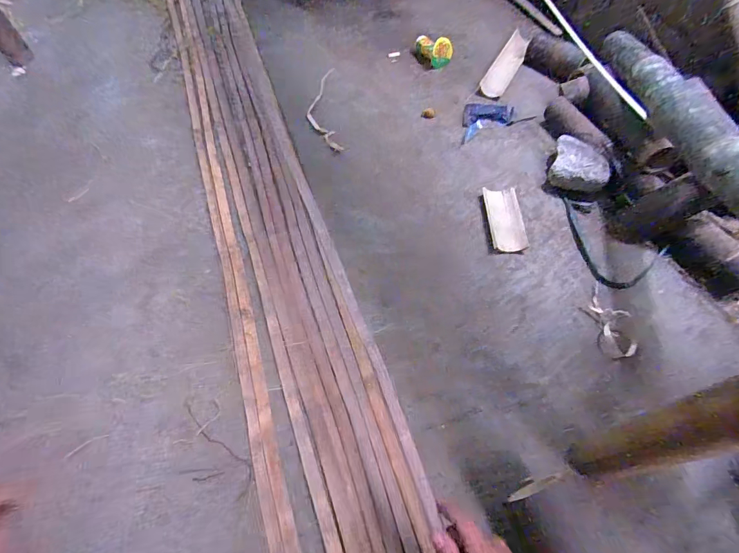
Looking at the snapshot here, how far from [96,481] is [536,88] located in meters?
1.25

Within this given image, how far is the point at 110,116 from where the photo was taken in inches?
40.25

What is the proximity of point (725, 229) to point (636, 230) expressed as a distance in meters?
0.14

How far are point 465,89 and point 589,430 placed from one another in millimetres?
851

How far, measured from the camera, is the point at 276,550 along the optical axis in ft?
1.73

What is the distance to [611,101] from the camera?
2.773ft

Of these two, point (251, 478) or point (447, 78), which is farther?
point (447, 78)

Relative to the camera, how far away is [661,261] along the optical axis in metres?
0.74

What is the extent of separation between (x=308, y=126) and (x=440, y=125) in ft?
1.09

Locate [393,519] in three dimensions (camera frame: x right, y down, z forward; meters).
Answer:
(0.034, 0.340, 0.543)

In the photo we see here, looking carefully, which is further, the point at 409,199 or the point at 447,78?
the point at 447,78

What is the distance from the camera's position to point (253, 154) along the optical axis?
3.053ft

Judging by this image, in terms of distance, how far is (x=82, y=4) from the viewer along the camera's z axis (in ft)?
4.21

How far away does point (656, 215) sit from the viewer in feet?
2.46

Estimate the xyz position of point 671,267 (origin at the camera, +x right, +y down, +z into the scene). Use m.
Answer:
(0.570, -0.018, 0.732)

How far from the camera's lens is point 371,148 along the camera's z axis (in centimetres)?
93.0

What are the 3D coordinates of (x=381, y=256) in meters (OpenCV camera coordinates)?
(0.024, -0.040, 0.773)

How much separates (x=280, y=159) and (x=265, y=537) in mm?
745

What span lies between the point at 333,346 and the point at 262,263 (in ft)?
0.74

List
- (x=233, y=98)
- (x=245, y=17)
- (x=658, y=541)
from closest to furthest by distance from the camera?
(x=658, y=541) → (x=233, y=98) → (x=245, y=17)

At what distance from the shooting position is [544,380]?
0.62 meters

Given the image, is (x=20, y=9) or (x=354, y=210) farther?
(x=20, y=9)

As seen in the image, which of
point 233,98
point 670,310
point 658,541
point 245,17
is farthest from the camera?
point 245,17
